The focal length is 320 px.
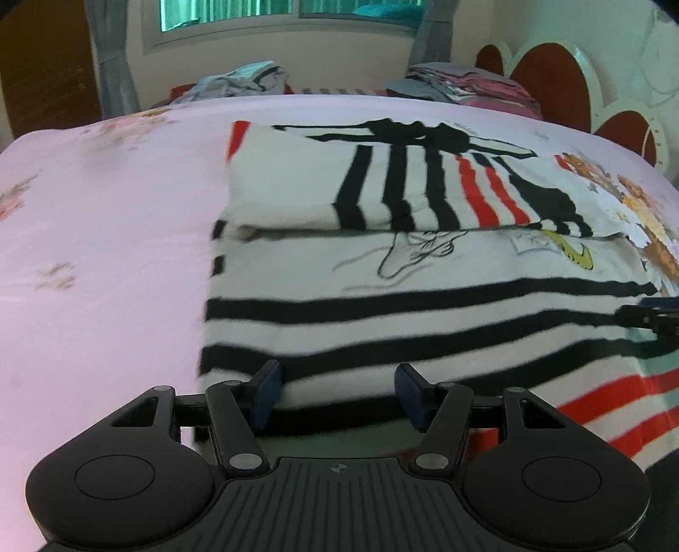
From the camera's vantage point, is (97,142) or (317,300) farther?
(97,142)

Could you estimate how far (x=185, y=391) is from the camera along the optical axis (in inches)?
5.65

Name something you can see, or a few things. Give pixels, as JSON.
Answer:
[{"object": "window", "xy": [293, 13]}]

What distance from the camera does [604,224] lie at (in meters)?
0.270

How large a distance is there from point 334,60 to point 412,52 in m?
0.501

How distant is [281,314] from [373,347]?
0.182 feet

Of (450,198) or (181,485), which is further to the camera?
(450,198)

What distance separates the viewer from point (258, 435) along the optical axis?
0.437ft

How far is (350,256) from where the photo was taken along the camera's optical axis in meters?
0.219

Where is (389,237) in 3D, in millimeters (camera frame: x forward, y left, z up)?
(236, -37, 43)

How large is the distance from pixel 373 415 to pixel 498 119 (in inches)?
24.82

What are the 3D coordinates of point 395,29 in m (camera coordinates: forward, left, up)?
(1.384, -0.327, 1.599)

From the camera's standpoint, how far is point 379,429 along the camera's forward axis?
0.142m

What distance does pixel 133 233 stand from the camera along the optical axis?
0.222 m

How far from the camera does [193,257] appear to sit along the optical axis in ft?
0.682

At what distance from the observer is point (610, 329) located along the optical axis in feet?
0.602

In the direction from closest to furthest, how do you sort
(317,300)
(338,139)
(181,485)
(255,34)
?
1. (181,485)
2. (317,300)
3. (338,139)
4. (255,34)

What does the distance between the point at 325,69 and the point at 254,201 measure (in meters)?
1.759
